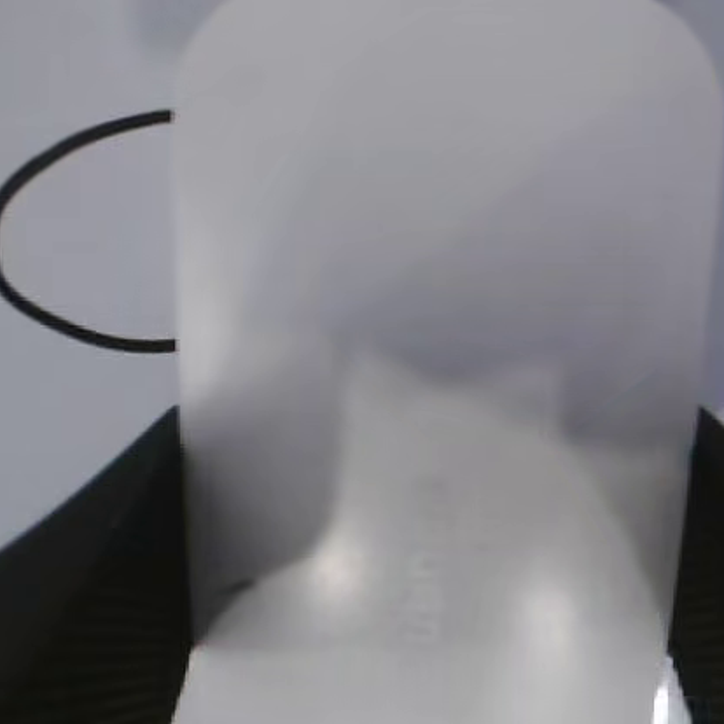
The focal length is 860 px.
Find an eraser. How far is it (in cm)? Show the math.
Position in the image: (439, 322)
Edges: (179, 349), (703, 349)
Apparent size = 703 - 179 = 524 px
True size ~ 6.2 cm
Depth = focal length * true size / apparent size = 860 * 6.2 / 524 = 10.2 cm
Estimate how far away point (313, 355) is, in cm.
10.1
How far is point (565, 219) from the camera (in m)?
0.097
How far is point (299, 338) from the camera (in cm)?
10.1
